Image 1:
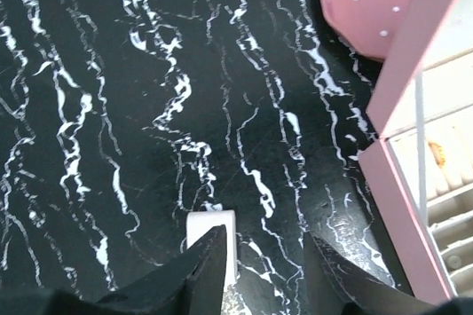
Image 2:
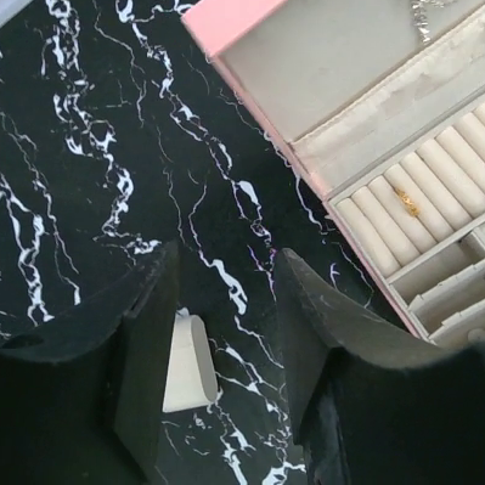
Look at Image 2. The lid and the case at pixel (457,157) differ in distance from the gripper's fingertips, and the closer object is the lid.
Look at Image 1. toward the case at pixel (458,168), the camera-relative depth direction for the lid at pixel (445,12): farther
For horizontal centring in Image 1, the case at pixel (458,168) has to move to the left.
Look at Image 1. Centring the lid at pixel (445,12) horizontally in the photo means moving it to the left.
